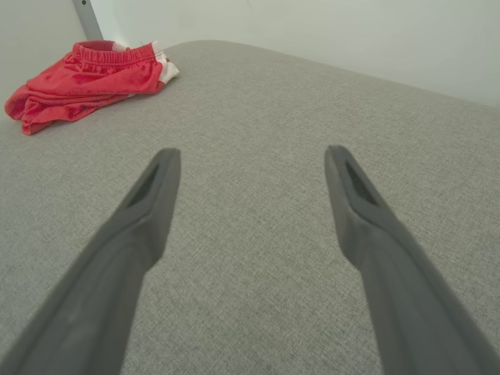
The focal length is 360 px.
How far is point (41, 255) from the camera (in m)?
0.259
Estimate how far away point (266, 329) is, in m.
0.191
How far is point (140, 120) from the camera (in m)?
0.380
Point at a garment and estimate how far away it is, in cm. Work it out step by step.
Location: (83, 83)
Endpoints: (5, 106), (163, 52)
Apparent size = sqrt((163 - 5)^2 + (106 - 52)^2) = 167 px
Real size: about 19.6 cm
Depth = focal length * real size / apparent size = 360 * 19.6 / 167 = 42.3 cm
